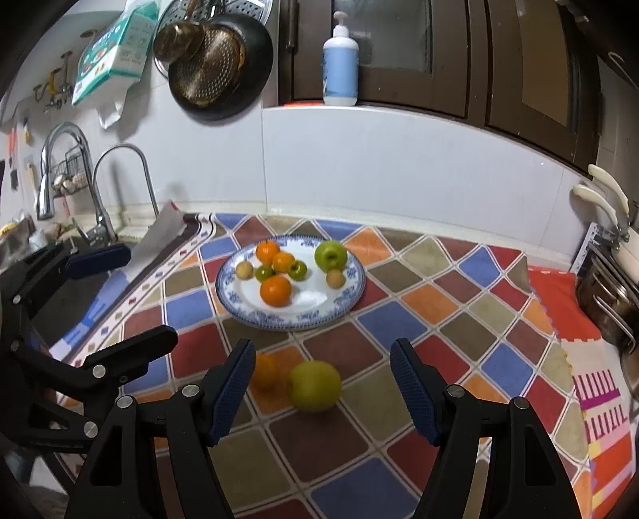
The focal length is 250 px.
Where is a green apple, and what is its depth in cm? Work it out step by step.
Pixel: (330, 256)
Edge pixels: (314, 258), (347, 254)
Apparent size = √((347 - 314)² + (258 - 254)²) = 33 px
Actual size ≈ 4.9 cm
Depth = focal length × actual size / apparent size = 250 × 4.9 / 33 = 37.1 cm
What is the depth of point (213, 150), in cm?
41.0
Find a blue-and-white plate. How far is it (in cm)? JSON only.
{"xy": [356, 296], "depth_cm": 32.0}
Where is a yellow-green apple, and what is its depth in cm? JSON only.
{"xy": [316, 385], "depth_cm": 19.0}
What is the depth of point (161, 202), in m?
0.506
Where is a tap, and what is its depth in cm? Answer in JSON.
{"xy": [147, 176], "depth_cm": 36.4}
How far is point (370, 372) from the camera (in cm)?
24.3
